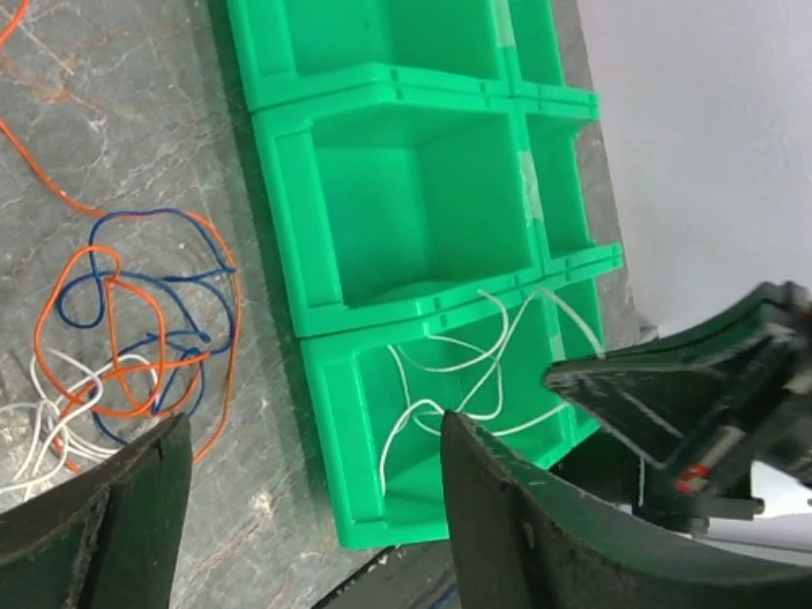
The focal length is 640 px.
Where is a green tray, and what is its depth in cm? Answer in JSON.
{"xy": [398, 189], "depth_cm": 44.7}
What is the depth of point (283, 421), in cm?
36.5
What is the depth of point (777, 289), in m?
0.31
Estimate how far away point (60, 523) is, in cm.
8.5
